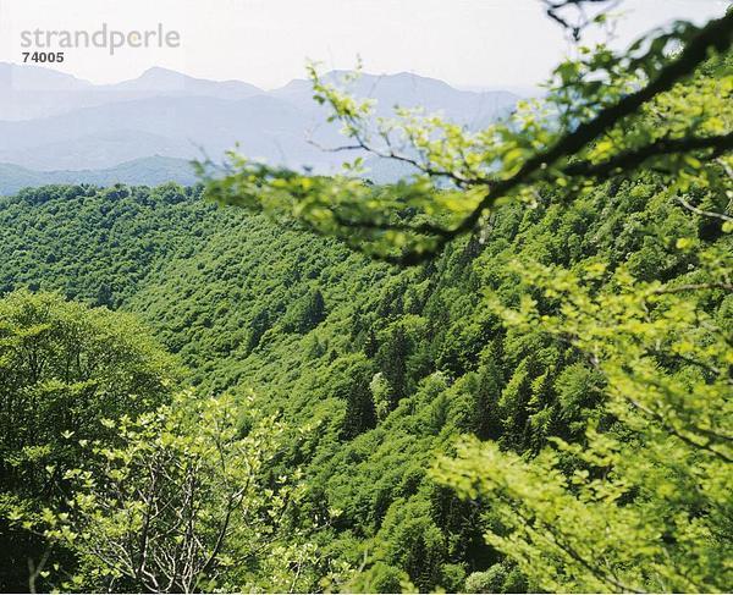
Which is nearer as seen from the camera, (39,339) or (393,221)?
(393,221)

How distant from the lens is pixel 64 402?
26.7m

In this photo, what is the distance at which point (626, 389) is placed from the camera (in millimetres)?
5961

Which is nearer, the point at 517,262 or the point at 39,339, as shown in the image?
the point at 517,262

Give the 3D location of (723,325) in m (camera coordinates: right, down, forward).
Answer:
(10.61, 0.83, 16.55)

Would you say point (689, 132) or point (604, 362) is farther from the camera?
point (604, 362)

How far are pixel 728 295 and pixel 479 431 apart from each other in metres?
12.4

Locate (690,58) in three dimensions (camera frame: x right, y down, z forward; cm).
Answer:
(164, -121, 282)

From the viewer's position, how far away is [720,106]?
4609 mm

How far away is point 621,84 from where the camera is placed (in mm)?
4008

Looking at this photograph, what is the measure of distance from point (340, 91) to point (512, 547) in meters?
5.80

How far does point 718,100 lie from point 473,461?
4357 mm

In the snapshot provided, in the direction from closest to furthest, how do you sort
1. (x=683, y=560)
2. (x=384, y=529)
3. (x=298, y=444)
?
(x=683, y=560), (x=384, y=529), (x=298, y=444)

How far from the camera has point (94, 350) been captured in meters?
29.9

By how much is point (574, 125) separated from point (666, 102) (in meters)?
2.20

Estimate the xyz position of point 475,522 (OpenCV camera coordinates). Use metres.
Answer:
(4.55, 9.35, 23.19)

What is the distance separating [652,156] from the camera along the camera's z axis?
10.6 feet

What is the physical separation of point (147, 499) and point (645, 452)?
8136mm

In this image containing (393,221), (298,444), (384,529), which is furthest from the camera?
(298,444)

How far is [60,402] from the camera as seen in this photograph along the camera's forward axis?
26391 mm

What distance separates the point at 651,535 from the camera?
625 centimetres

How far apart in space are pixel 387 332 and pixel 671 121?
4283cm

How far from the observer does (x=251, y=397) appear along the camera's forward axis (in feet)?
43.5
